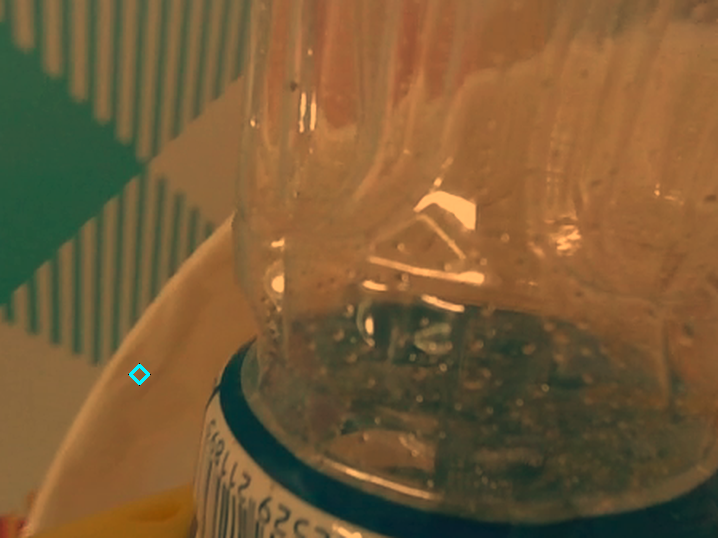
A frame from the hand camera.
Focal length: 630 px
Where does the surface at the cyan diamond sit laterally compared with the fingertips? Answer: I need to move sideways to line up with the surface at the cyan diamond, and the move is 7.8 cm left.
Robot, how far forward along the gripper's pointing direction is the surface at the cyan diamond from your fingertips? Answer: For the fingertips to be even with the surface at the cyan diamond, the arm must advance 6.9 cm.
